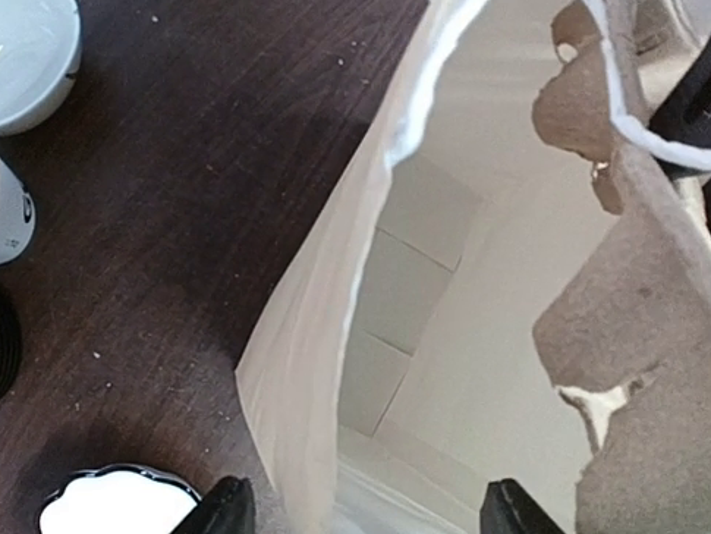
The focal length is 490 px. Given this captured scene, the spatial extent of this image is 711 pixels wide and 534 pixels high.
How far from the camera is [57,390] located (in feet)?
0.948

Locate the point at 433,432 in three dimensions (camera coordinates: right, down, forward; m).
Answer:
(0.055, 0.117, 0.334)

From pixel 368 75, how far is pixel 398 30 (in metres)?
0.055

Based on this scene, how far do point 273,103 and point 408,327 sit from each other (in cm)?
19.1

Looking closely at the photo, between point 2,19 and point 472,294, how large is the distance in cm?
39.9

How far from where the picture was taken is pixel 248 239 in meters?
0.335

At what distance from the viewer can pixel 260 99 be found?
1.131 ft

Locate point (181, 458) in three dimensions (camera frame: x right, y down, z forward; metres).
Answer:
(-0.120, 0.132, 0.308)

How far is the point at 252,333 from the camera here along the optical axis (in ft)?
1.072

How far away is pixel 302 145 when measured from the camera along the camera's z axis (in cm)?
35.1

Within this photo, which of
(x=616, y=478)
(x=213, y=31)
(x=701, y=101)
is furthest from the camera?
(x=213, y=31)

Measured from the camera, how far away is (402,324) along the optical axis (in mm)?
351

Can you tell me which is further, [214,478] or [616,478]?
[214,478]

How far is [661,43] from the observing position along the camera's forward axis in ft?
0.385

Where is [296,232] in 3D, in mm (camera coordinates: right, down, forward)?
(-41, -24, 344)

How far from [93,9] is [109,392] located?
28.7cm

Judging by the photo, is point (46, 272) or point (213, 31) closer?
point (46, 272)

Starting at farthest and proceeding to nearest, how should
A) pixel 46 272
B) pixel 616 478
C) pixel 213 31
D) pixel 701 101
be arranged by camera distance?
pixel 213 31 > pixel 46 272 > pixel 701 101 > pixel 616 478

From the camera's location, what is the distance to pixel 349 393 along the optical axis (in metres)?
0.340

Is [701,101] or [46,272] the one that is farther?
[46,272]

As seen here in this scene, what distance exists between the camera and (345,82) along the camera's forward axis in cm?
36.4

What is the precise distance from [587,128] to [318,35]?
0.960ft

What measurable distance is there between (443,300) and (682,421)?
291 millimetres
